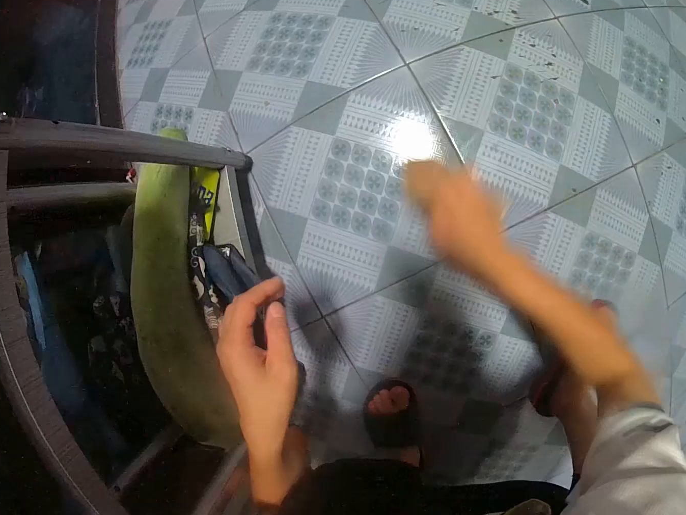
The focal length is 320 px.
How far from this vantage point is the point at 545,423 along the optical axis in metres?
0.464

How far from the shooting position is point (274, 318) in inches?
10.35

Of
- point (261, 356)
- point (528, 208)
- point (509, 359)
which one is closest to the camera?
point (261, 356)

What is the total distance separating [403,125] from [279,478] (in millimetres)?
494

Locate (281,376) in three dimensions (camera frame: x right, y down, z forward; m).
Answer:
(-0.052, 0.095, 0.239)

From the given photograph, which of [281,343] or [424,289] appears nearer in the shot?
[281,343]

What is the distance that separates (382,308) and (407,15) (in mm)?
500

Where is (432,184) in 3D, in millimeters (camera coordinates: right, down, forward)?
(100, -83, 341)

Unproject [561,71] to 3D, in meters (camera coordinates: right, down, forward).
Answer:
(0.347, -0.321, 0.361)

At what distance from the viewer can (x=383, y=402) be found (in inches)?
19.74

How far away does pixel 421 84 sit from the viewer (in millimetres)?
425

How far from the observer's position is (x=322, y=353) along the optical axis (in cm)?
54.1

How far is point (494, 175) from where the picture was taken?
422 millimetres

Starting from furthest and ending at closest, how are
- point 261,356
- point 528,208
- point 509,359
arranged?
1. point 509,359
2. point 528,208
3. point 261,356

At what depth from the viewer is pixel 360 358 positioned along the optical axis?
1.711 ft

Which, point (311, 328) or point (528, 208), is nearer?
point (528, 208)

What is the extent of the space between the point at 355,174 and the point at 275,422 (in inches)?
14.33

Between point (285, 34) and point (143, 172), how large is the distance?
341 mm

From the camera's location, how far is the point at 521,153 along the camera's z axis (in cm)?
40.6

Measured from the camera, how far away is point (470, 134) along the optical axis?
422mm

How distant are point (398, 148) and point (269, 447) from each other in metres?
0.425

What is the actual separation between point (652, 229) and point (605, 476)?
494 mm

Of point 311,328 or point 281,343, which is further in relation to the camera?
point 311,328
